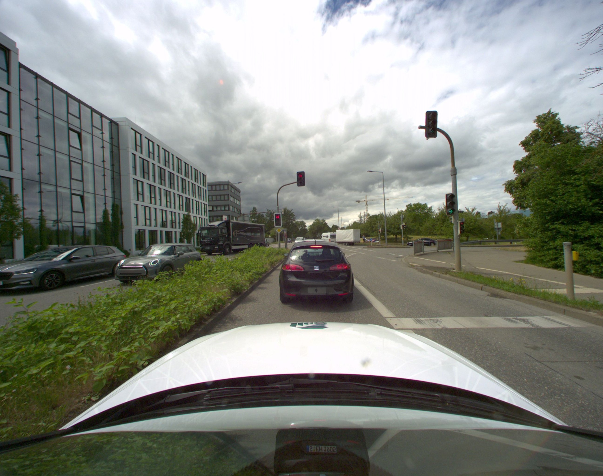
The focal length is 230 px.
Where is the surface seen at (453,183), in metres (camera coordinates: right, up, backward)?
(5.75, 2.06, -8.77)

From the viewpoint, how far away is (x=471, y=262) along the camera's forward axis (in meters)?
12.0

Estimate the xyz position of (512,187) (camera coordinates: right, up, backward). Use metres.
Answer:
(18.02, 4.26, -19.65)

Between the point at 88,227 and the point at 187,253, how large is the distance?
85.4ft

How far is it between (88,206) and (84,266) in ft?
81.9

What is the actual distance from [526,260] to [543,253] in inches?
64.3

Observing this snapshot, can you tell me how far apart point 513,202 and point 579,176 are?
40.1 ft

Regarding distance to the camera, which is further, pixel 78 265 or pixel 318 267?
pixel 78 265

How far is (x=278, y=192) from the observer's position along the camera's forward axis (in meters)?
18.8

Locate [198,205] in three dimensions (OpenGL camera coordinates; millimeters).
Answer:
(-24100, 7011, -50840)

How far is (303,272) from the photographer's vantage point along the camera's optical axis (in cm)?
490

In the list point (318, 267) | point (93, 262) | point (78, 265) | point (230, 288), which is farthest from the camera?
point (93, 262)

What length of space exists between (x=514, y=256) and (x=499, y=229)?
114ft

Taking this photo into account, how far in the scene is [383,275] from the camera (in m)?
9.00

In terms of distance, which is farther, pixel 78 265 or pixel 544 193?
pixel 544 193

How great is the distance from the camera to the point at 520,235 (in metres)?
12.0

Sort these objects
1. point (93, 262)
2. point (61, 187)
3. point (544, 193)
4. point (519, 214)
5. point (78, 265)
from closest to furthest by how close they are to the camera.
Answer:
point (78, 265) → point (93, 262) → point (544, 193) → point (519, 214) → point (61, 187)

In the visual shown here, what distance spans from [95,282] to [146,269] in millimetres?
2334

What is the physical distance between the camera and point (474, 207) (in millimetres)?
53319

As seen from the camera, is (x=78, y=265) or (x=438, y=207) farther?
(x=438, y=207)

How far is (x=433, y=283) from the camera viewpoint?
7.30 m

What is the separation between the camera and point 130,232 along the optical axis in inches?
1204

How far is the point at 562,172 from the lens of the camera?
32.7 feet
